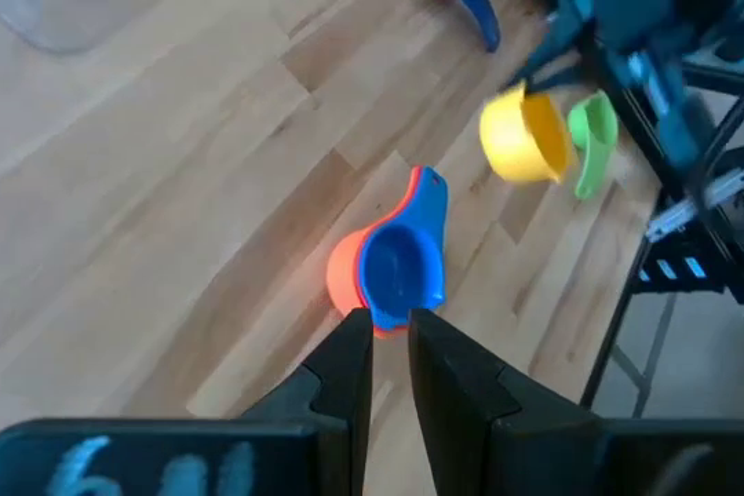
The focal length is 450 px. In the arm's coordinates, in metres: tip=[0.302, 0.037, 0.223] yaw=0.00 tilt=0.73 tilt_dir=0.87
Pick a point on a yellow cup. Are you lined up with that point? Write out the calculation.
Yellow cup: pixel (524, 135)
Spot straight below the gripper: (199, 334)
Error right in the image ~ 0.178 m
Error up in the image ~ 0.132 m
Image right, in the arm's axes = (cos(yaw), sin(yaw)) = (cos(0.00), sin(0.00)) = (1.000, 0.000)
Image up, in the arm's axes = (-sin(yaw), cos(yaw)) = (0.000, 1.000)
Move = error right * image right + error up * image up = 0.178 * (1.000, 0.000) + 0.132 * (0.000, 1.000) = (0.178, 0.132) m
New position = tip + move = (0.302, 0.037) + (0.178, 0.132) = (0.480, 0.169) m
Distance to move = sqrt(0.178**2 + 0.132**2) = 0.222 m
Lined up (within 0.02 m)? 0.222 >= 0.02, so no
